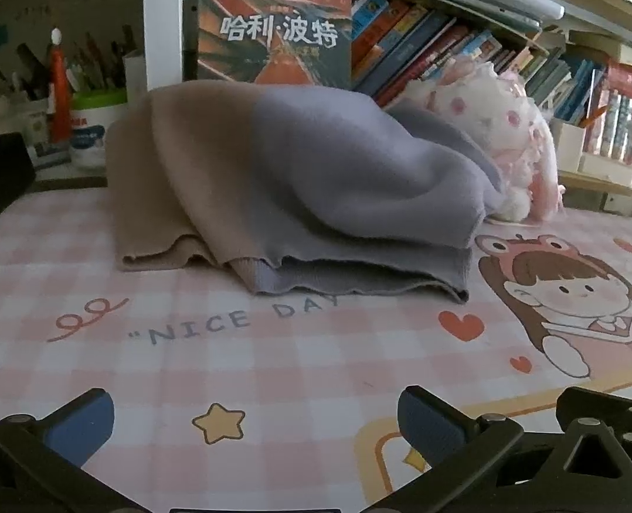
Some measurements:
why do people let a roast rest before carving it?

resting helps the meat hold on to its juices when you cut it.

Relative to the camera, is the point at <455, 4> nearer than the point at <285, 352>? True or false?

False

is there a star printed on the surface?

yes, there's a small yellowish star printed on it.

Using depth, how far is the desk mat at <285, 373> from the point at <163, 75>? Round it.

0.38 metres

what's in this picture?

a brown and grey cloth is draped in a heap on a pink checked desk mat, with books and a plush toy behind it and dark gripper fingers at the front.

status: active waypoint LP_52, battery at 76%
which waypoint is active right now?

the active waypoint is LP_52.

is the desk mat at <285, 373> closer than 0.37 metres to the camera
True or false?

True

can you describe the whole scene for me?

a desk is covered with a pink and white checked mat printed with hearts, a star and a cartoon girl. a brown and grey cloth sits in a heap near the back, in front of a row of books and a white and pink plush toy. dark gripper fingers with bluish pads poke in from the bottom corners.

